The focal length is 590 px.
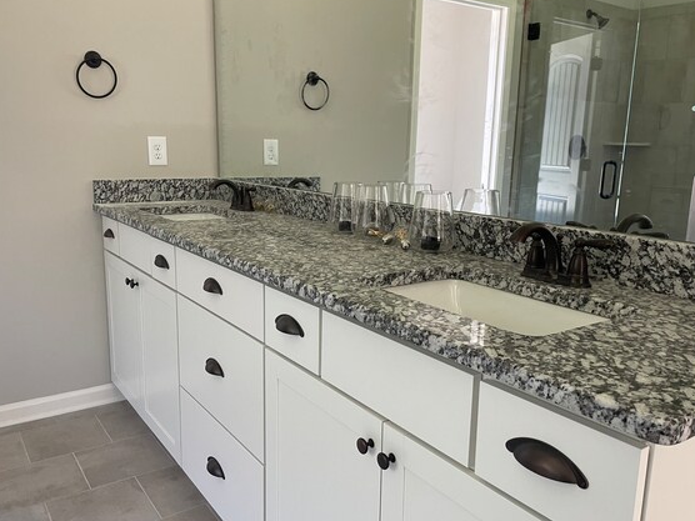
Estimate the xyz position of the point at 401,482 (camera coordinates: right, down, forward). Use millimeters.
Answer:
(91, 374, 995)

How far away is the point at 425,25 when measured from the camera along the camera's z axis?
1.89m

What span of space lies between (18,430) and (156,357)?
33.1 inches

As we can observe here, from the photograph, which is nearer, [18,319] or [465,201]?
[465,201]

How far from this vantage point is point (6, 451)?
2240 mm

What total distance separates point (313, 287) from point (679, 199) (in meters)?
0.74

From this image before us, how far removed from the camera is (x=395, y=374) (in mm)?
988

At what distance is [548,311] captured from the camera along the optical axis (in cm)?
119

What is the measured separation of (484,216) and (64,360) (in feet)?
6.47

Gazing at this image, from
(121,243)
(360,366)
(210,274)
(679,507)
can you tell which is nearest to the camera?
(679,507)

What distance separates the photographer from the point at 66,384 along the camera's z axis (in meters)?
2.58

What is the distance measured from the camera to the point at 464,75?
1.76m

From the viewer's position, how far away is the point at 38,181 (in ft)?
7.74

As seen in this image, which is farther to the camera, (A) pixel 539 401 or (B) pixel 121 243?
(B) pixel 121 243

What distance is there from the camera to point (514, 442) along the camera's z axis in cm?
77

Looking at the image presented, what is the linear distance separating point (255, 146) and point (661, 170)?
1835 mm

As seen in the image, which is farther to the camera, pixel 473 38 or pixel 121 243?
pixel 121 243

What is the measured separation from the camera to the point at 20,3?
222 cm

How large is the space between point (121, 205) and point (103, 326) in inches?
22.0

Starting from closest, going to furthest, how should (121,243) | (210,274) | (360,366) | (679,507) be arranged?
(679,507) < (360,366) < (210,274) < (121,243)

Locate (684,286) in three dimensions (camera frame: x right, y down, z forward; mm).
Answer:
(650, 51, 1156)

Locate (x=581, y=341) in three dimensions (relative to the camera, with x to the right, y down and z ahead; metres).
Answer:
(0.34, 0.12, 0.87)

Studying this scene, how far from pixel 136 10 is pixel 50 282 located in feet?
3.97
